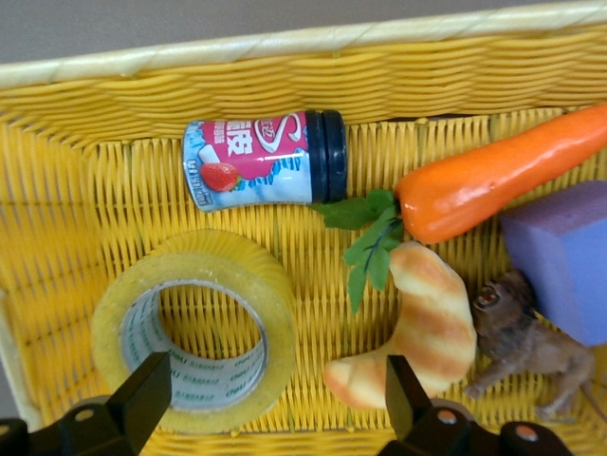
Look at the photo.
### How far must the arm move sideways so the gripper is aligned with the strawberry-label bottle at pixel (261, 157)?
10 millimetres to the left

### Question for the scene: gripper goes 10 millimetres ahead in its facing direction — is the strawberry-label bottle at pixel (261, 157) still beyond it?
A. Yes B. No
A

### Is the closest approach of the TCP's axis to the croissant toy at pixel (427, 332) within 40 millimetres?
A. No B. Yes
A

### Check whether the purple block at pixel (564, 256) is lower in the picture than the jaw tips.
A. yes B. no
B

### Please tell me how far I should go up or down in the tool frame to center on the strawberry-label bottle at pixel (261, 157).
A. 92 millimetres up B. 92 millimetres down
A

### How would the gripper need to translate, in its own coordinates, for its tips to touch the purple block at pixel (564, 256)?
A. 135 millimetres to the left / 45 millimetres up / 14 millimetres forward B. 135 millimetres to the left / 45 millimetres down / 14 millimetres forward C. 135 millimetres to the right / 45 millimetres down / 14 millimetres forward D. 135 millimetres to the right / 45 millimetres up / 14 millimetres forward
D

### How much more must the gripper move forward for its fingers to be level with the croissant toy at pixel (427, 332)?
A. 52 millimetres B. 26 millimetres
A

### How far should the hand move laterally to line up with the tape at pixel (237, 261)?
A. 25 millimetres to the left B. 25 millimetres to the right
A

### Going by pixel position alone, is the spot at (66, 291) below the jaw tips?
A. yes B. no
B

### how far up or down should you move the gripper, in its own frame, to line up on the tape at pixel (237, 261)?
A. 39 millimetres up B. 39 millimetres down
A

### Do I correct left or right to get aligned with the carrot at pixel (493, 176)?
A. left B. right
B

